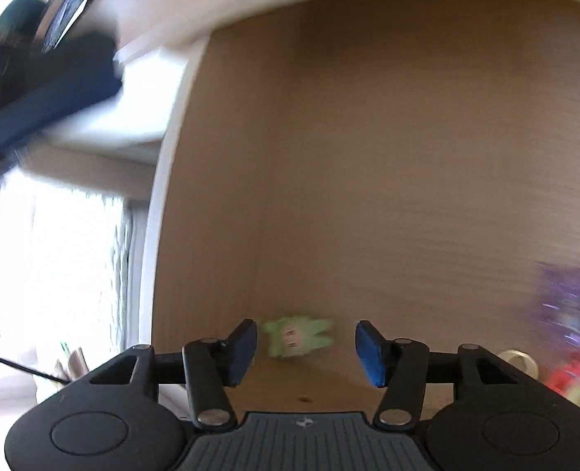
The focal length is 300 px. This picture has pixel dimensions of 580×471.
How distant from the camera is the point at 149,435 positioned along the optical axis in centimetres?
4.6

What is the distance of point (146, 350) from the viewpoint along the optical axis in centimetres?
8.3

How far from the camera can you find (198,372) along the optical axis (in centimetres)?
7.4

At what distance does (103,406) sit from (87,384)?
11 millimetres

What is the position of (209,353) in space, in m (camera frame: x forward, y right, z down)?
(0.087, -0.025, 0.035)

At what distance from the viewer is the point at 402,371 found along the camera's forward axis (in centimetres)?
7.4

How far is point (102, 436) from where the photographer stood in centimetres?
4.3

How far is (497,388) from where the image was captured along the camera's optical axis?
0.182 ft

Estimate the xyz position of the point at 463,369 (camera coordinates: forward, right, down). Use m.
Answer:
(0.070, 0.047, 0.036)

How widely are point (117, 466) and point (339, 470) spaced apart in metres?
0.04

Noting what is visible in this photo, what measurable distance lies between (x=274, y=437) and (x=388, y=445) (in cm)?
2.2

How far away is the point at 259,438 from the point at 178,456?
1.6cm

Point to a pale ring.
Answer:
[518,361]

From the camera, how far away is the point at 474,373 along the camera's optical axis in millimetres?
67

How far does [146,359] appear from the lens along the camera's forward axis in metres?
0.08
